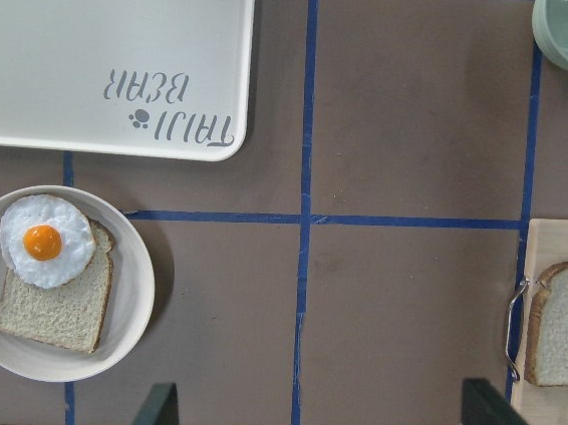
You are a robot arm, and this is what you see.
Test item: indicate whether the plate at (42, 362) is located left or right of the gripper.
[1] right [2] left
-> 2
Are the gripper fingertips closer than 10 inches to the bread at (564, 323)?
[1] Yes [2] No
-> 2
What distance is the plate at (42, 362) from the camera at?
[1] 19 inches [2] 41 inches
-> 1
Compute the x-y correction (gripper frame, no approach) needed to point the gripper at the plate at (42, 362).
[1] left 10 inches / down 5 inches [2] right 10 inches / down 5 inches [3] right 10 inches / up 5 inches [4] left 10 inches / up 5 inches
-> 1
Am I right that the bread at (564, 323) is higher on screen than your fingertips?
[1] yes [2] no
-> 1
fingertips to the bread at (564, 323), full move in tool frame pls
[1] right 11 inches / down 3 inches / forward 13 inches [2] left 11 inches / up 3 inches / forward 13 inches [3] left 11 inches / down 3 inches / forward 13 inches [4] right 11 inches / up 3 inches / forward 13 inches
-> 1
